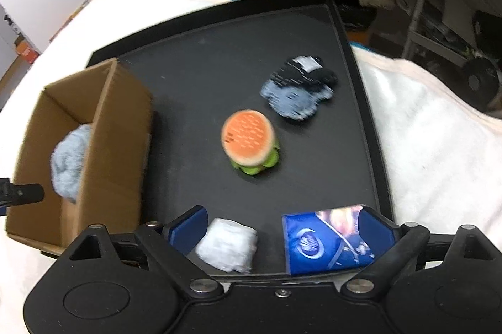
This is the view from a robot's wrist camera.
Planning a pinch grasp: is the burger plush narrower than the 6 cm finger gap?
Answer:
Yes.
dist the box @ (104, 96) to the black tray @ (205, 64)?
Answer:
15.0 cm.
